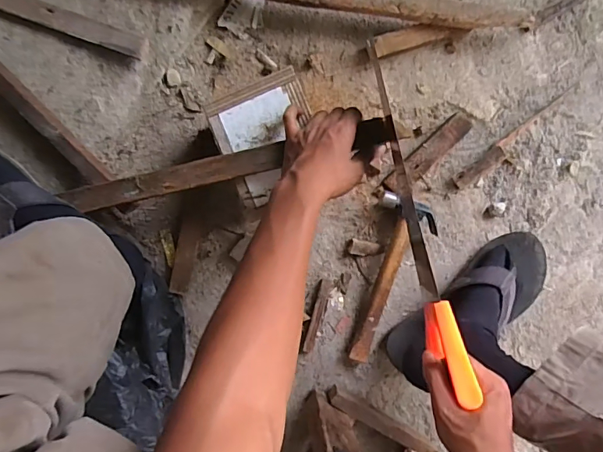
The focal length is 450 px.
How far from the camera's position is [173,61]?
62.5 cm

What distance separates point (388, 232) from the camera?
26.22 inches

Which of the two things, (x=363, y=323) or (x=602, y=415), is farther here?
(x=363, y=323)

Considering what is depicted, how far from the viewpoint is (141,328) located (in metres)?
0.59

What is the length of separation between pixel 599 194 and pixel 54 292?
28.48 inches

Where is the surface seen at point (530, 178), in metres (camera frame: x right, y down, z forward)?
(0.342, -0.070, 0.671)

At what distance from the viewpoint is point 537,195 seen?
0.67m

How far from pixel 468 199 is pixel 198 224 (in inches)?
15.74

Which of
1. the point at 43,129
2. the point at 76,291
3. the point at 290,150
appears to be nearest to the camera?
the point at 76,291

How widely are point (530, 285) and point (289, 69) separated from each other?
45.8 cm

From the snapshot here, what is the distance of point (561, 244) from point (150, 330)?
60.8cm

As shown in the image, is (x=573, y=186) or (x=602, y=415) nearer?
(x=602, y=415)

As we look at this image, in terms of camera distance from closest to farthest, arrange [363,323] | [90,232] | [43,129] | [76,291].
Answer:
[76,291] < [90,232] < [43,129] < [363,323]

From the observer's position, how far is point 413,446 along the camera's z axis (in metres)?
0.65

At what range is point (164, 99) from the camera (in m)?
0.63

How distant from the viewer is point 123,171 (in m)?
0.64

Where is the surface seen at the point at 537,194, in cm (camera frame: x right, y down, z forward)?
(35.3, -4.7, 67.4)

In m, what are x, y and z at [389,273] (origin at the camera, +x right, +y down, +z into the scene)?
(0.125, 0.067, 0.641)

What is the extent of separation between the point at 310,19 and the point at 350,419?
56.8 cm

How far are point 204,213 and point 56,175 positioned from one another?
8.13 inches

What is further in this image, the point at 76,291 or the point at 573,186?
the point at 573,186

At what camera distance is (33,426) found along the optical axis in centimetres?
21.2

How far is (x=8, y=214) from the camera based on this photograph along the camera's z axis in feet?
1.58
